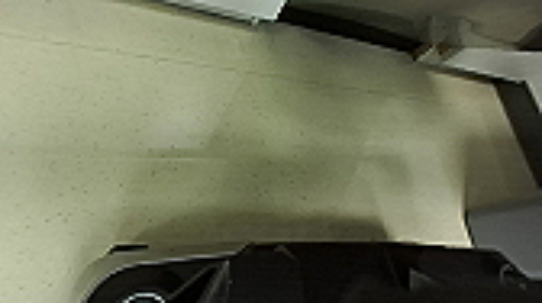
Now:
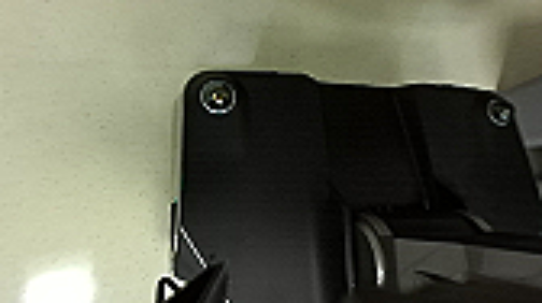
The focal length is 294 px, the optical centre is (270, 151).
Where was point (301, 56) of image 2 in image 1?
[265, 174]
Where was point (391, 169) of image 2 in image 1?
out of view
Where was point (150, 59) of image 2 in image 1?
[61, 181]
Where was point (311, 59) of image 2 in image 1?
[276, 177]
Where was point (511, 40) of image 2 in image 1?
[466, 153]
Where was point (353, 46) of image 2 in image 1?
[321, 161]
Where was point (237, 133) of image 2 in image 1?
out of view
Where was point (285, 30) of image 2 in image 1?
[246, 143]
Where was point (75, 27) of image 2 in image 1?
out of view
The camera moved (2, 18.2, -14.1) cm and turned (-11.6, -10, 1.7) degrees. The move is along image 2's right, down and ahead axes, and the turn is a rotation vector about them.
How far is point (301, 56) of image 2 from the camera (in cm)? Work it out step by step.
Same point in image 1: (265, 174)
Lens distortion: small
Without the rotation = (265, 174) rotated by (11.6, 10, -1.7) degrees = (317, 113)
Disparity in y = 113 - 56 = 57 px
Pixels from centre = 113 - 151 = -38 px
Depth = (focal length * move down - pixels from centre * move ahead) / disparity = (294 * 18.2 - (-38) * (-14.1)) / 57 = (5350.8 - 535.8) / 57 = 4815 / 57 = 84.5 cm
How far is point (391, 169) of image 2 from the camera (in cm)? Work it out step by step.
Same point in image 1: out of view, so can't triangulate
Depth: about 51.7 cm
